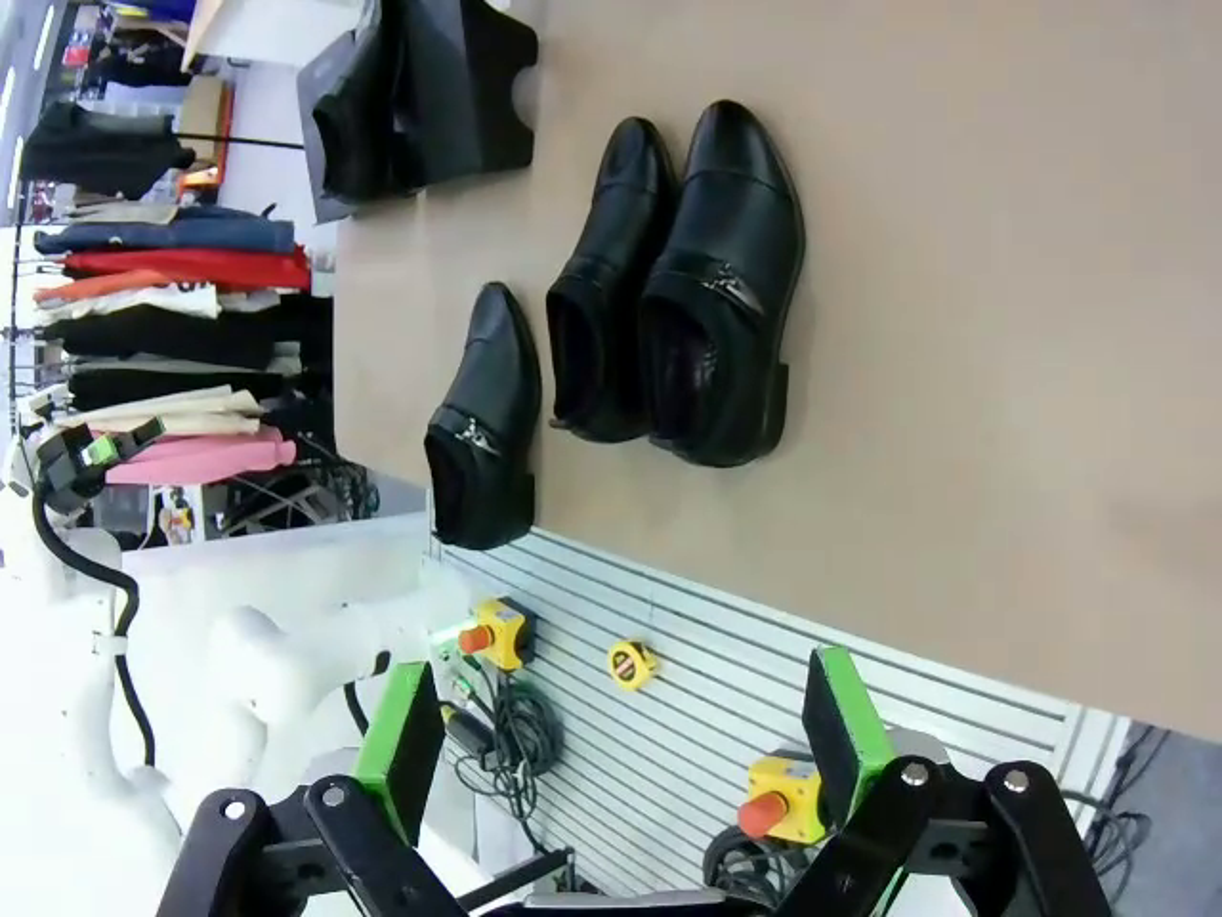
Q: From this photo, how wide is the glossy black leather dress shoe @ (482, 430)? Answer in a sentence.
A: Side to side, the width of the glossy black leather dress shoe @ (482, 430) is about 10.3 centimeters.
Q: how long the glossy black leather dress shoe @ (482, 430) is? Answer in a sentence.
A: The physical length of the glossy black leather dress shoe @ (482, 430) comes to roughly 27.3 centimeters.
